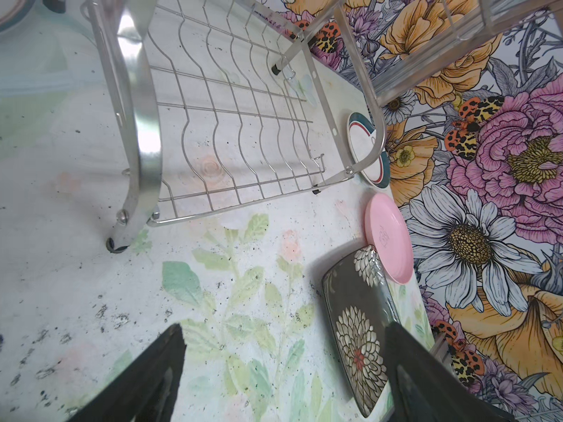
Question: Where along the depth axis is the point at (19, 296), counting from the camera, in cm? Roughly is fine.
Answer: 17

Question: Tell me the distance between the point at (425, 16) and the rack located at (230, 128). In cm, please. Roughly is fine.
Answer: 61

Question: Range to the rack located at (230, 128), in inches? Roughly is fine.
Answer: 13

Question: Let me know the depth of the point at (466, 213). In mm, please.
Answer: 627

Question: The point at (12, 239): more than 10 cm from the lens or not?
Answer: Yes

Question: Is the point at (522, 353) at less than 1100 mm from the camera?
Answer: Yes

